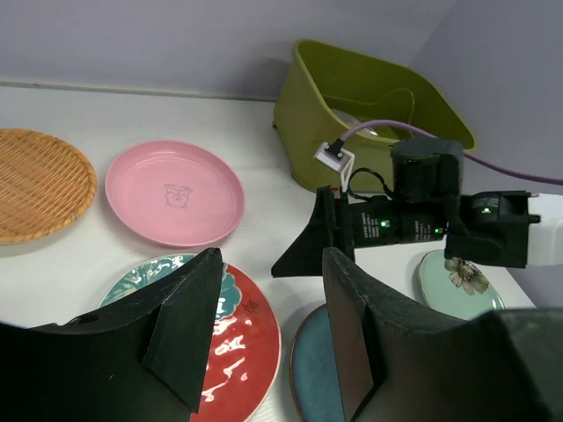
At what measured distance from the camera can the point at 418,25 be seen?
81.7 centimetres

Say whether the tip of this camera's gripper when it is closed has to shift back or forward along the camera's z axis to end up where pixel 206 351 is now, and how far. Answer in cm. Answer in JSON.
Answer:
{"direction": "back", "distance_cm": 2.9}

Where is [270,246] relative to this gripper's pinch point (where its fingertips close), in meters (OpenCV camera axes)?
(-0.015, 0.031, 0.386)

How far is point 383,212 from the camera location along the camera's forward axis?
0.392 metres

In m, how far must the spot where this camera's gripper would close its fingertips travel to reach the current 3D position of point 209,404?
0.294

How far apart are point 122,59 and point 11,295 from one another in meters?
0.419

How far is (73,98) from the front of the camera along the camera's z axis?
555 millimetres

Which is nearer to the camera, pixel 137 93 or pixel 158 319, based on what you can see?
pixel 158 319

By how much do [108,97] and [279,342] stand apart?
1.626 ft

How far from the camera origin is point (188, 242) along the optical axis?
47.3cm

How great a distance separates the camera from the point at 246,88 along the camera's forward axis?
75.5cm

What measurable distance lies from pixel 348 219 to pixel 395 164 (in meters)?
0.077

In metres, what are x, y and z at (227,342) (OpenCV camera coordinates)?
(-0.069, 0.153, 0.416)

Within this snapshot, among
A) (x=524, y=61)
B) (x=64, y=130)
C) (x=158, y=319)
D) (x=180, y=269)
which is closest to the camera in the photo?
(x=158, y=319)

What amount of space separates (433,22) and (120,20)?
27.80 inches

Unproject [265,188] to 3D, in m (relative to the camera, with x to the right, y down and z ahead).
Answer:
(-0.033, -0.048, 0.607)

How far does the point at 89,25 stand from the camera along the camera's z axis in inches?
20.48

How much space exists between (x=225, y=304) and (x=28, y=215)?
0.258 m

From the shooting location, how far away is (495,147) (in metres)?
0.771

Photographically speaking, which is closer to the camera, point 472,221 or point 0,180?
point 472,221

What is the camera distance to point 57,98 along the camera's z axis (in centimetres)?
54.1

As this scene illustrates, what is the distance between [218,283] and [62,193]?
394mm

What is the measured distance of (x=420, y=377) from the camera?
0.052 metres

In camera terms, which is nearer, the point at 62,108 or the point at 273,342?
the point at 273,342

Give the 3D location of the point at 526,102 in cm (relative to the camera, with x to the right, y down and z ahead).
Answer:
(50.6, -23.7, 71.0)

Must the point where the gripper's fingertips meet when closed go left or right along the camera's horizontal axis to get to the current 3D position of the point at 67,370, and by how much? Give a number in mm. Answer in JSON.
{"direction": "left", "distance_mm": 26}

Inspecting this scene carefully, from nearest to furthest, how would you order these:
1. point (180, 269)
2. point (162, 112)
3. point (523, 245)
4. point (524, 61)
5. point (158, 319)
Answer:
point (158, 319) < point (180, 269) < point (523, 245) < point (162, 112) < point (524, 61)
